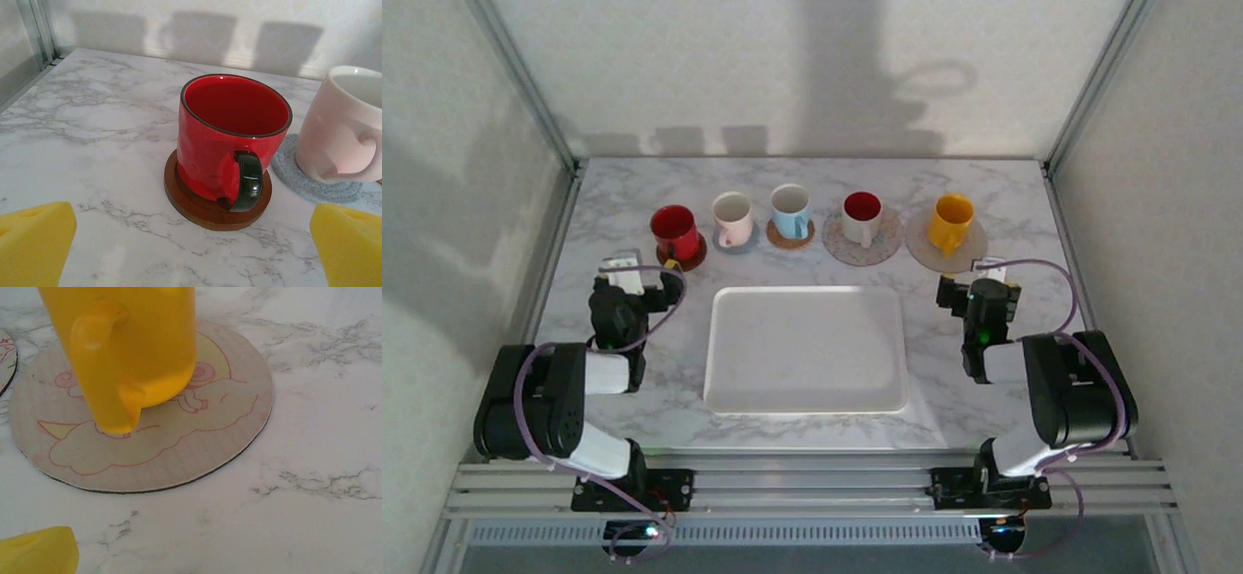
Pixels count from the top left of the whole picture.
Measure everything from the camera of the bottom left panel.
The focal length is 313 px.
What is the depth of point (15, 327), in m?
0.261
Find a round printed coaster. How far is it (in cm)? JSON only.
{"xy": [146, 430], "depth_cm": 19.5}
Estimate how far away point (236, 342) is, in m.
0.260
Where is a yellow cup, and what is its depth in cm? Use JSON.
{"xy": [122, 319], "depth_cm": 13.8}
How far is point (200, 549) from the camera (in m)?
0.153
